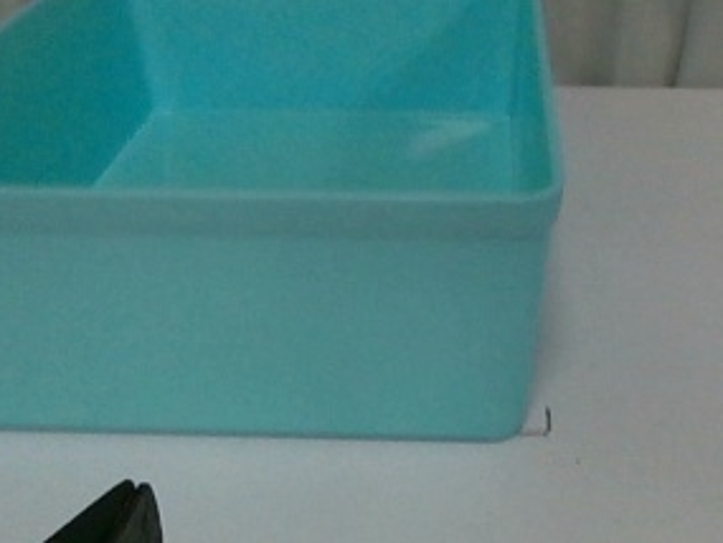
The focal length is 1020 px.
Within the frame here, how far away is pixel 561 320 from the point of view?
0.44m

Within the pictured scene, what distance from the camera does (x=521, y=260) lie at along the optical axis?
0.32m

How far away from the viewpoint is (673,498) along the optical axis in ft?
1.12

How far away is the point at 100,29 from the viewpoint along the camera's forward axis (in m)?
0.56

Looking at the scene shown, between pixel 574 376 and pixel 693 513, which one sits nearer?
pixel 693 513

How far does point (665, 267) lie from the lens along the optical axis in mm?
484

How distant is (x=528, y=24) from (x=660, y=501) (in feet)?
0.78

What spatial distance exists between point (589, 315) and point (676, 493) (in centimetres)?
11.6

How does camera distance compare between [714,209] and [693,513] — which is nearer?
[693,513]

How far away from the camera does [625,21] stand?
0.62 m

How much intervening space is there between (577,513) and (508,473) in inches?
1.20

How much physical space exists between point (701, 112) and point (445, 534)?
1.327 ft

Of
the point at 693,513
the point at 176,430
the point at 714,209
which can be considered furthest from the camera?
the point at 714,209

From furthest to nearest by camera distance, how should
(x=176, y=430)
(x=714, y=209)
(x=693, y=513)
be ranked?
(x=714, y=209) > (x=176, y=430) > (x=693, y=513)

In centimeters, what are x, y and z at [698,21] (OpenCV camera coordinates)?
(21.1, -15.6, 61.6)

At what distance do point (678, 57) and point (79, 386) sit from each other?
1.441 ft

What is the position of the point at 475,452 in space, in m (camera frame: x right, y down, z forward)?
(0.042, 0.067, 0.370)

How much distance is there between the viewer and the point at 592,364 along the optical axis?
0.41 metres

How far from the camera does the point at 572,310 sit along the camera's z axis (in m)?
0.45

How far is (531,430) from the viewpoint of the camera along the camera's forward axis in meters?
0.38

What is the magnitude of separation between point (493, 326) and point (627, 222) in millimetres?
211

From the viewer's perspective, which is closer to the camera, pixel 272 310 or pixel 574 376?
pixel 272 310

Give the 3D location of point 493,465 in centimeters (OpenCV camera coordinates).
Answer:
(4.8, 7.0, 36.3)
